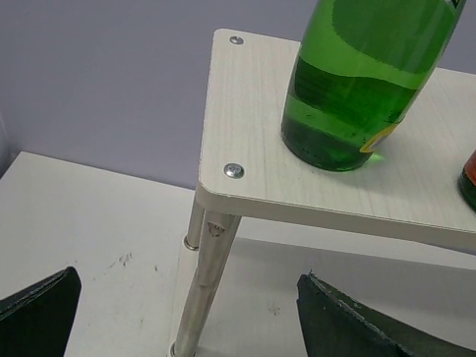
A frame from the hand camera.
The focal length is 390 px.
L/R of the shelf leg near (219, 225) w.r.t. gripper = right
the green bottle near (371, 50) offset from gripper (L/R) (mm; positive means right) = 82
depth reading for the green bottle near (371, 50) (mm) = 175
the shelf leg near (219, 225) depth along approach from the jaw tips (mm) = 79
